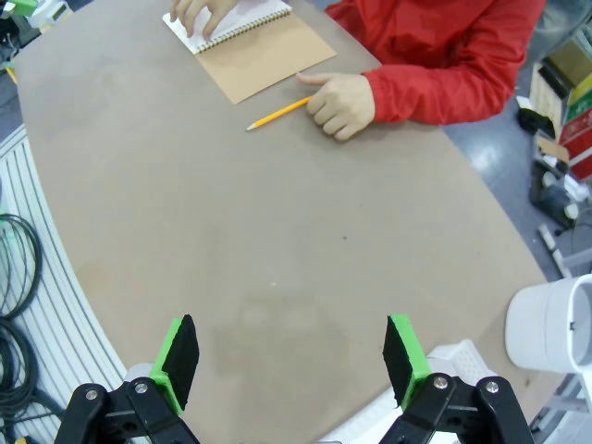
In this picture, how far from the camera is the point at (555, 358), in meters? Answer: I'd say 0.315 m.
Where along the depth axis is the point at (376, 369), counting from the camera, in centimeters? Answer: 40.4 cm or so.
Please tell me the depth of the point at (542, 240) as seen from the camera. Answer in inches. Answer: Estimated at 57.9 in.
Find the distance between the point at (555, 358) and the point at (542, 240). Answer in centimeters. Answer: Roughly 153.0 cm.
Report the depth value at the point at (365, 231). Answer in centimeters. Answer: Somewhere near 45.0 cm.
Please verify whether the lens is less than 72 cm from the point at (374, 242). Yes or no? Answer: Yes
